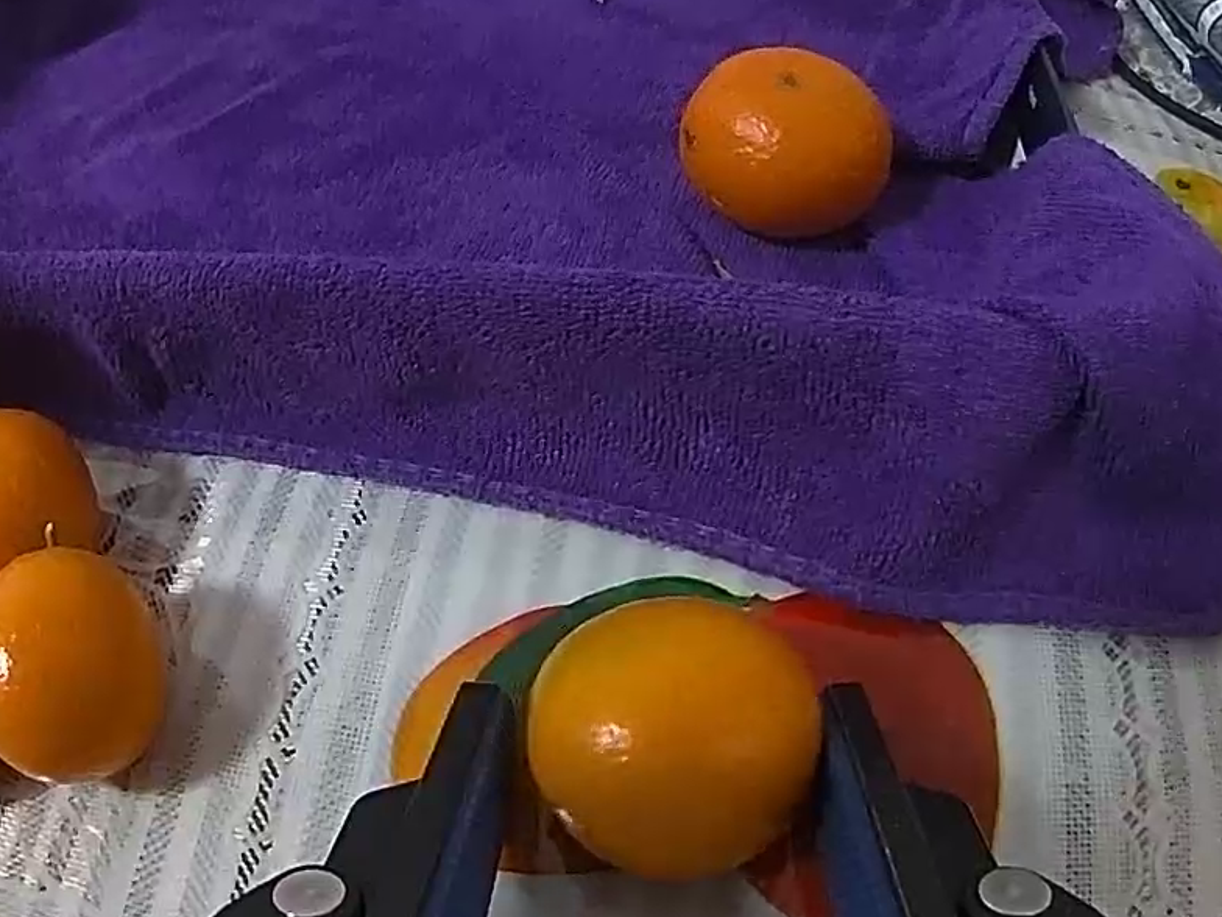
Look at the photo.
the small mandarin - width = 0.040 m.
